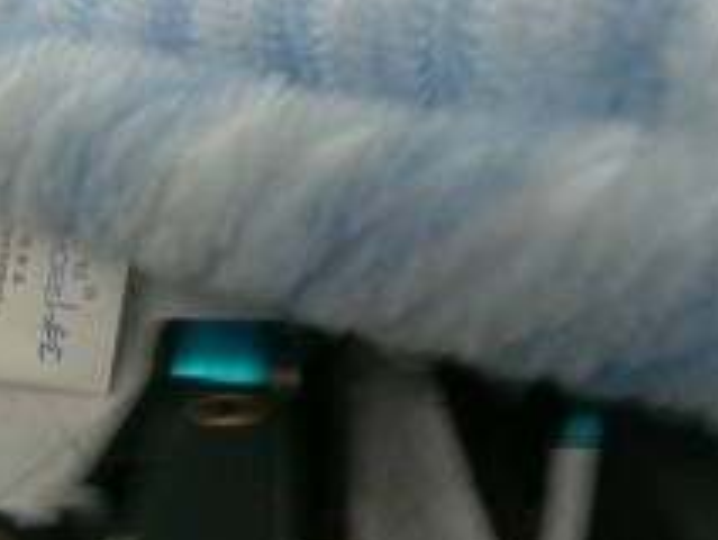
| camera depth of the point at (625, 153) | 6.6 cm. |
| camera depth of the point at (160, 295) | 9.7 cm. |
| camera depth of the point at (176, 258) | 8.3 cm. |
